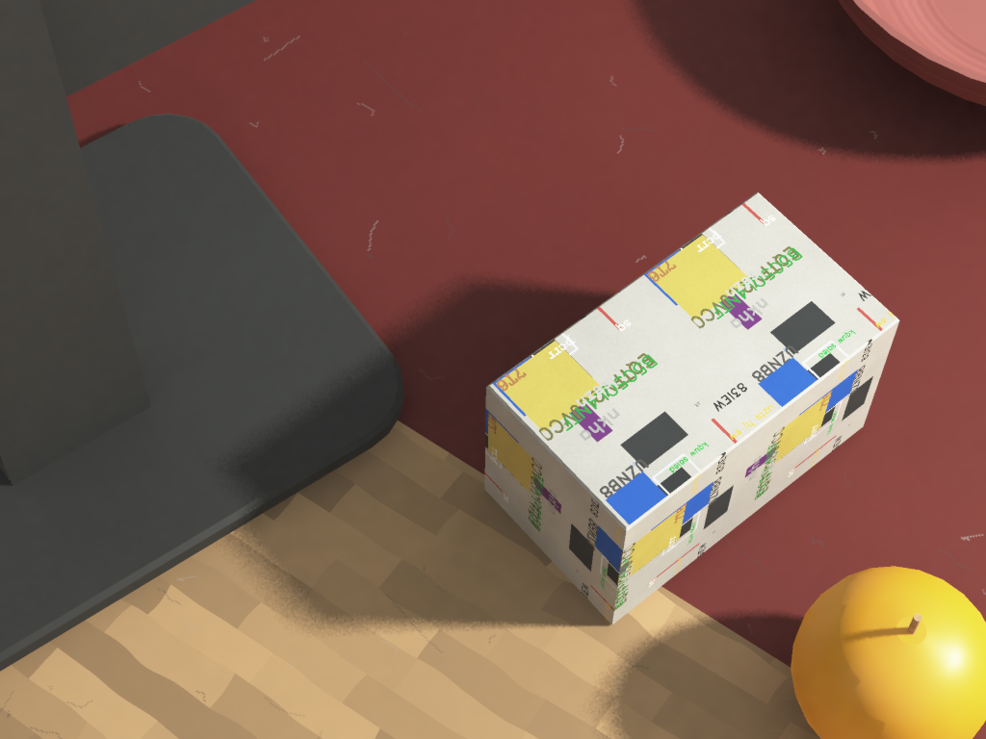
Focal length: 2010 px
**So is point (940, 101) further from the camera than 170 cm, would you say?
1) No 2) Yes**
1

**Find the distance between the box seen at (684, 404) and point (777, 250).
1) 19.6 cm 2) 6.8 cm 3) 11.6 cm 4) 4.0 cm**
2

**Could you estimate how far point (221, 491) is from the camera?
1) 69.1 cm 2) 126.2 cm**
1

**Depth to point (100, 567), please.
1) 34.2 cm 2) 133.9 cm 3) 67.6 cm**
3

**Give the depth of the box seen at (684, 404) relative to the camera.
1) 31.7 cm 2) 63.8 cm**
2

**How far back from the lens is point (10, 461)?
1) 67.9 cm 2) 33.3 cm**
1

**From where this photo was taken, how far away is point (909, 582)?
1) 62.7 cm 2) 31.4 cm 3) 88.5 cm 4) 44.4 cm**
1

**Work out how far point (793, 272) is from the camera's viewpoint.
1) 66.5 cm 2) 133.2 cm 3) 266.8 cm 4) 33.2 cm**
1

